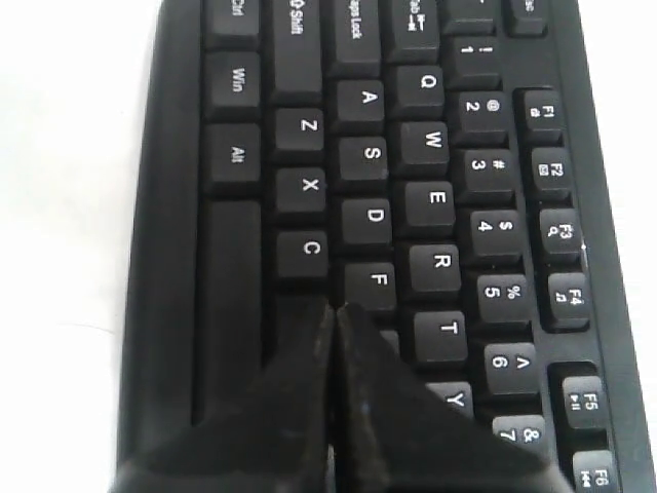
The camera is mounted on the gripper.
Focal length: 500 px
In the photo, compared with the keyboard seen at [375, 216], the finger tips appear lower.
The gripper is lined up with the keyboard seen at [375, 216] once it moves 13 millimetres right and 25 millimetres up.
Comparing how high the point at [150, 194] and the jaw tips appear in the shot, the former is higher.
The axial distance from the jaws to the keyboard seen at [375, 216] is 37 millimetres.
